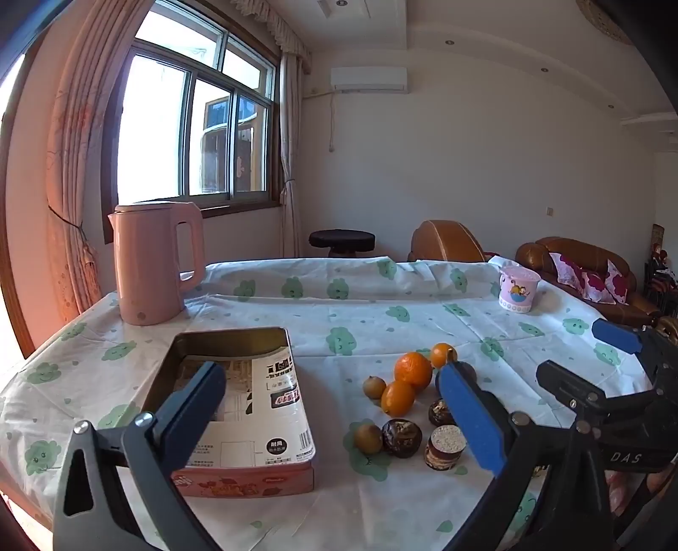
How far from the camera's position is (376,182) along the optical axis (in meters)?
2.428

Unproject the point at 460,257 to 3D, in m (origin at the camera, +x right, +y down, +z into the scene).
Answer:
(0.725, -0.186, 1.324)

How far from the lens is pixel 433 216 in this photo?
2.416 metres

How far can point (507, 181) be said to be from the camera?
2.072 meters

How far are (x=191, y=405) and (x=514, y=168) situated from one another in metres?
3.050

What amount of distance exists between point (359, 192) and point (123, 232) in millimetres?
2429

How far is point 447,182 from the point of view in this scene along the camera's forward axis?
89.04 inches

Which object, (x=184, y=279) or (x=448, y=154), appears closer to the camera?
(x=184, y=279)

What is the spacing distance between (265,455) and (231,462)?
1.26 inches

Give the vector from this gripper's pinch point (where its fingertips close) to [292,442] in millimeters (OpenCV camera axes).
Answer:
(-35, 103, 73)

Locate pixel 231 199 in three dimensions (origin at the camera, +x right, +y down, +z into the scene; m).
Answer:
(-0.763, -0.689, 1.783)

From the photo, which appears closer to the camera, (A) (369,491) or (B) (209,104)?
(A) (369,491)

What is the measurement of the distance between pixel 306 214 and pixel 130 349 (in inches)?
98.83

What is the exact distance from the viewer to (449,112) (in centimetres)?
198.0

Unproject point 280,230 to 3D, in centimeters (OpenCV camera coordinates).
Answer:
(-50.1, -58.9, 247.9)

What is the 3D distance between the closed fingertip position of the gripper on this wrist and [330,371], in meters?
0.193

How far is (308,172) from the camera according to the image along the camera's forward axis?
2.516m

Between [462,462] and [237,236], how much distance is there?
6.267 feet

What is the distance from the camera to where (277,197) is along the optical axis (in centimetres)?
235.7

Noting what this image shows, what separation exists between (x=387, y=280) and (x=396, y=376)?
0.293 m

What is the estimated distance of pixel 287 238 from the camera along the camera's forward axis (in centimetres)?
246.7

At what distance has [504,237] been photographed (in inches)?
89.68

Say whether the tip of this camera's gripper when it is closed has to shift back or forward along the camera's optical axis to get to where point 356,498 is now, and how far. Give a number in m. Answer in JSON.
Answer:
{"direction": "forward", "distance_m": 0.023}

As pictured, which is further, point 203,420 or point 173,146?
point 173,146

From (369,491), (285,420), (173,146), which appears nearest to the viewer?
(369,491)

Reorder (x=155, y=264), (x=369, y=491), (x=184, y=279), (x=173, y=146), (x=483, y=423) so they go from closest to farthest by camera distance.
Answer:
(x=483, y=423) → (x=369, y=491) → (x=155, y=264) → (x=184, y=279) → (x=173, y=146)

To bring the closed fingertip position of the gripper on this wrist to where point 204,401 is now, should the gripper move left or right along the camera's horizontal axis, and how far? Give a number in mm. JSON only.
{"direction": "left", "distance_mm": 49}
